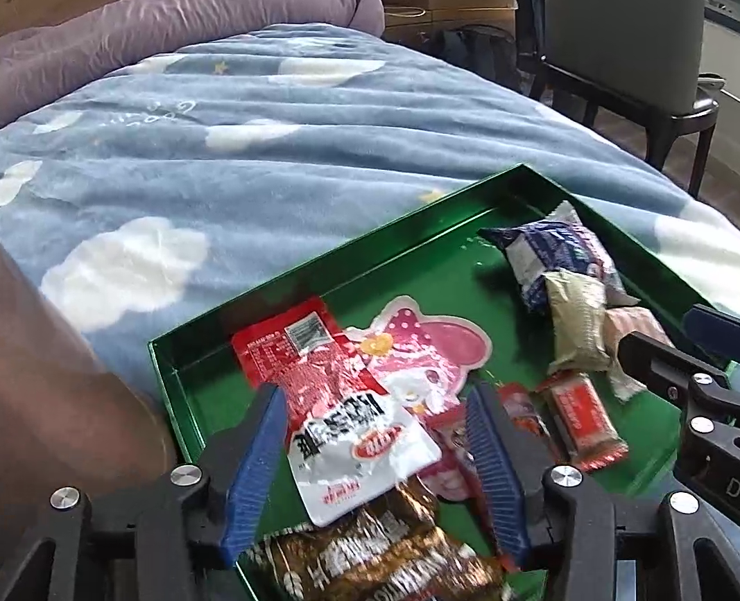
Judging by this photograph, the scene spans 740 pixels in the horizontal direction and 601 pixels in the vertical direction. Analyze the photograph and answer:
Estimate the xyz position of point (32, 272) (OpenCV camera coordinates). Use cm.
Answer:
(-31.8, -2.3, 30.7)

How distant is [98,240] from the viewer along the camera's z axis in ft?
1.076

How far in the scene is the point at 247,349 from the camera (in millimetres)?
252

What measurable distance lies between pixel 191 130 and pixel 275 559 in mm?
465

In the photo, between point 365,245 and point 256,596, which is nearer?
point 256,596

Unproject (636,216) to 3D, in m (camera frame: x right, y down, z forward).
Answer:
(0.223, -0.068, 0.302)

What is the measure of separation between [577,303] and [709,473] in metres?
0.142

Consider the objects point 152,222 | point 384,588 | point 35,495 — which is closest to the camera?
point 35,495

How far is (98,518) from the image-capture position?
2.45 inches

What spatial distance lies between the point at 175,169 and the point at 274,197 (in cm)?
13.9

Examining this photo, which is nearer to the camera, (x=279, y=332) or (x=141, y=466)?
(x=141, y=466)

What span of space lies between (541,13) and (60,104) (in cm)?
150.3

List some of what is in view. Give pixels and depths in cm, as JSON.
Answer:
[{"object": "brown chocolate bag", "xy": [390, 579], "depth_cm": 13.9}, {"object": "pink character pouch", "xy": [426, 351], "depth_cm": 23.8}]

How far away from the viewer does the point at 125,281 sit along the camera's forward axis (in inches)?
11.43

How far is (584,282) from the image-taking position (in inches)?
8.79

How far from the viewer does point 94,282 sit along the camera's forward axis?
29.2 centimetres

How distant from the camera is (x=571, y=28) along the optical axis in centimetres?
76.6

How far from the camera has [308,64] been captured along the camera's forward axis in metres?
0.594
